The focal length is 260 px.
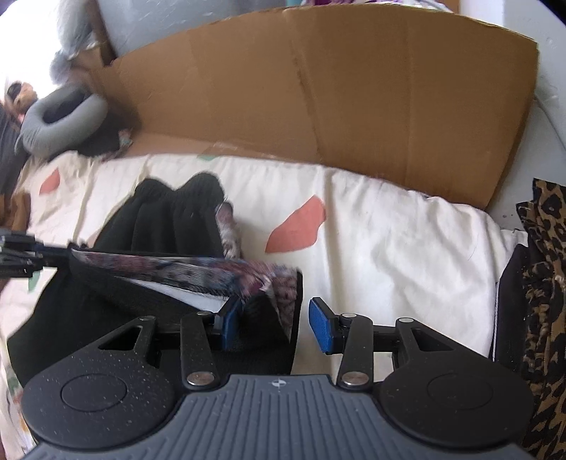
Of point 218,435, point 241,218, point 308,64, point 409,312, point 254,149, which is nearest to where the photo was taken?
point 218,435

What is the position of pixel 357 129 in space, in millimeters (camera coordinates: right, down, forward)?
(86, -128, 271)

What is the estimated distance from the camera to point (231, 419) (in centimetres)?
4.4

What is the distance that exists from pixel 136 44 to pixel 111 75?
13.2 centimetres

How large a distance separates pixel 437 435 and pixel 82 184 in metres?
0.624

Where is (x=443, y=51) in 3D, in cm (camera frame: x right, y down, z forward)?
(12.9, -15.3, 13.8)

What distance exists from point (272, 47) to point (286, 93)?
0.205ft

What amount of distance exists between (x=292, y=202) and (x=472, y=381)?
262 millimetres

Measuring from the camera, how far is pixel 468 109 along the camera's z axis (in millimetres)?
167

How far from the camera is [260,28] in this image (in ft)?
0.757

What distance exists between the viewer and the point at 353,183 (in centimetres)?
29.2

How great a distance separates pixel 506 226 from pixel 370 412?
31.0 cm

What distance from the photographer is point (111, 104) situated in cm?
55.8

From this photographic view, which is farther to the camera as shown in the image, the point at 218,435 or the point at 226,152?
the point at 226,152

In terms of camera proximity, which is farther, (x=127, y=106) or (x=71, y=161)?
(x=127, y=106)

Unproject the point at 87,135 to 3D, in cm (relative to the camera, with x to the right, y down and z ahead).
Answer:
(-48.6, -26.5, 48.0)

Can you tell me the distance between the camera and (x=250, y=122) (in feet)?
1.212

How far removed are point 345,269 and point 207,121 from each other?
36.8cm

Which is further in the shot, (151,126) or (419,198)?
(151,126)

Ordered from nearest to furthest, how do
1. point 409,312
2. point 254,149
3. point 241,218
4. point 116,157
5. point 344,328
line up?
1. point 344,328
2. point 409,312
3. point 241,218
4. point 254,149
5. point 116,157

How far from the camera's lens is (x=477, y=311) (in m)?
0.169

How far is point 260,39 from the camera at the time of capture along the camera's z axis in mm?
244

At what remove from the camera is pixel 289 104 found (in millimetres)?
299
